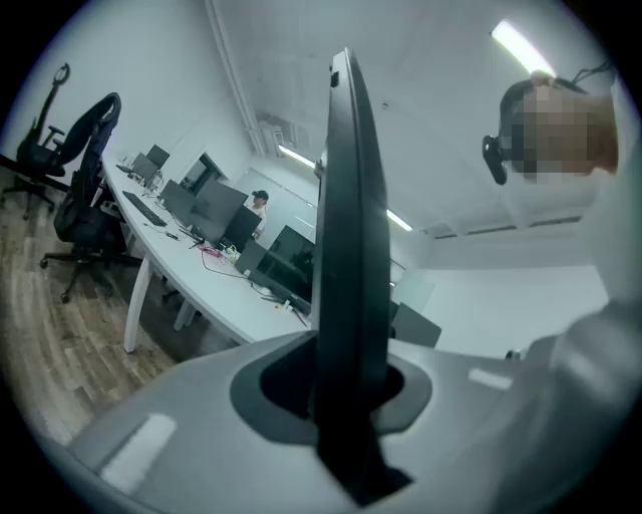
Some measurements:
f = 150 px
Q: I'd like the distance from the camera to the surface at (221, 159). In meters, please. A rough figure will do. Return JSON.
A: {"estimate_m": 2.78}
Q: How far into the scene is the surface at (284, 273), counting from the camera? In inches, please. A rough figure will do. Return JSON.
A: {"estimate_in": 38}
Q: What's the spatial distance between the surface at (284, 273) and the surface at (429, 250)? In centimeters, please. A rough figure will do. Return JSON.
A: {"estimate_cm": 423}
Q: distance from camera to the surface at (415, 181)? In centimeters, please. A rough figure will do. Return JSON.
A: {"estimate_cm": 262}
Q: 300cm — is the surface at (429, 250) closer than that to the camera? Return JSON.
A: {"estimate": false}
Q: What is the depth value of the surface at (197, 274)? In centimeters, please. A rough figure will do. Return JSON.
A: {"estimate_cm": 59}
